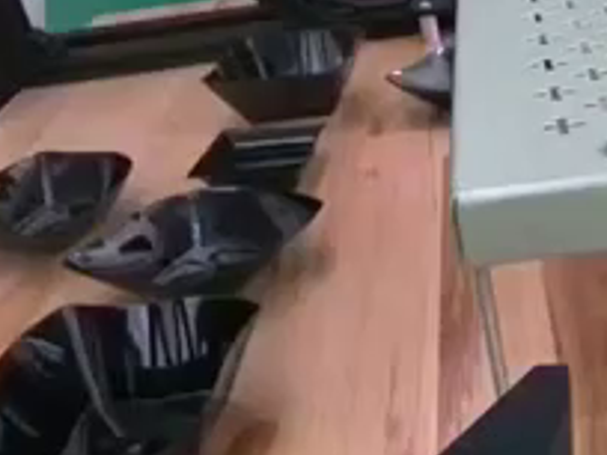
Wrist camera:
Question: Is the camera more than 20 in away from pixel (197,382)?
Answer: No

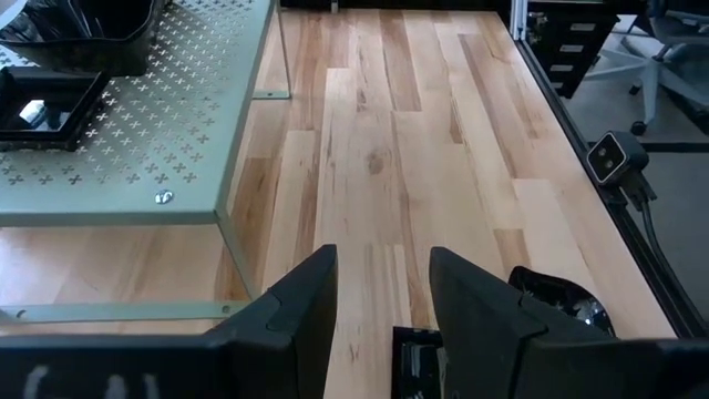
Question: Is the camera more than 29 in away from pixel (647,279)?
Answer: No

